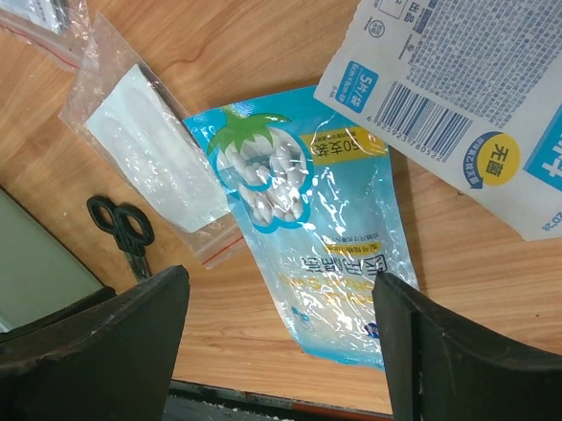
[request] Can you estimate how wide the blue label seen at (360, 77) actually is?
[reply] 1.0 centimeters
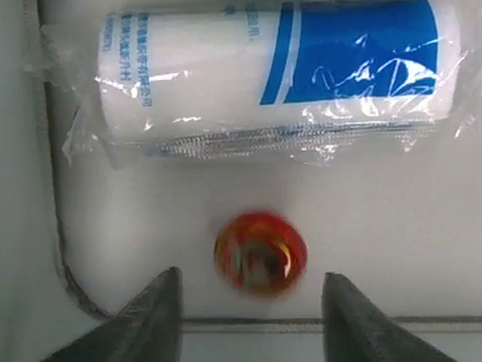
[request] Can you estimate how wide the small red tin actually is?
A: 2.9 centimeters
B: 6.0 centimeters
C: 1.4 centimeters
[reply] A: 2.9 centimeters
